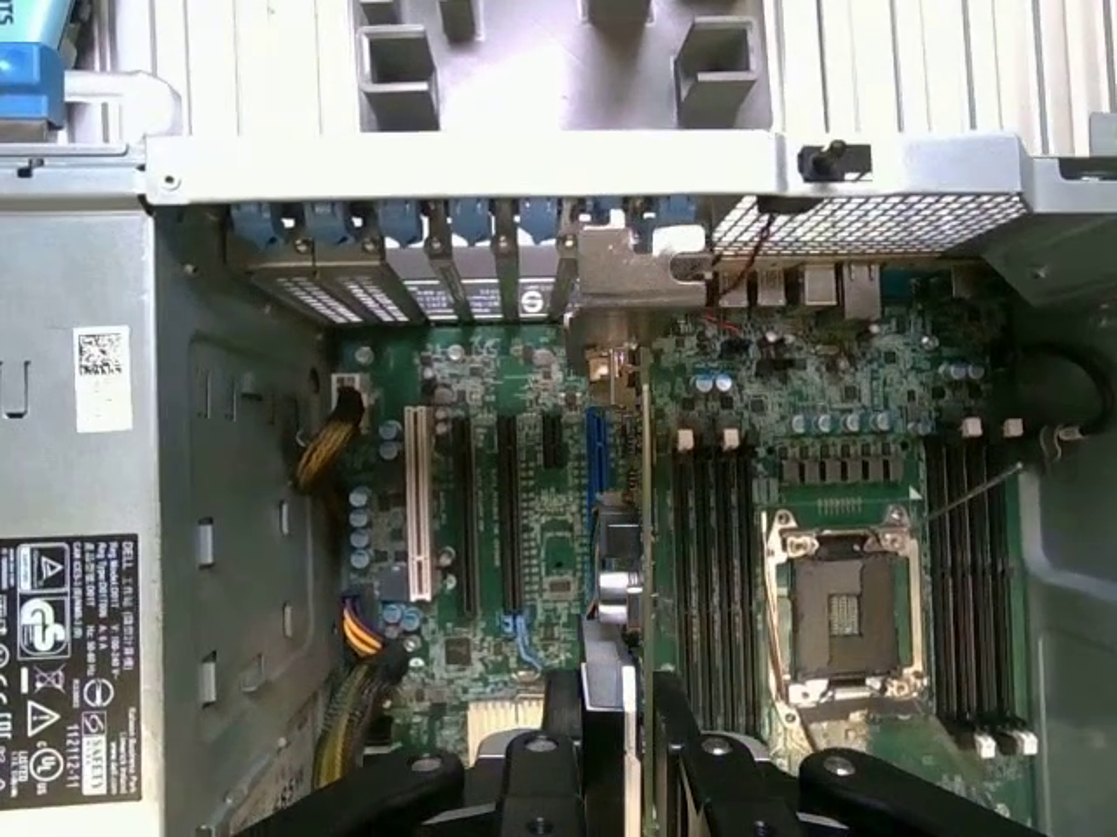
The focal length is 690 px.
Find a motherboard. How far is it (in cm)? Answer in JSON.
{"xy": [815, 431], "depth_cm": 32.6}
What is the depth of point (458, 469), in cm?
31.5
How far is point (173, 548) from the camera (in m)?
0.174
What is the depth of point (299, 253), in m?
0.207
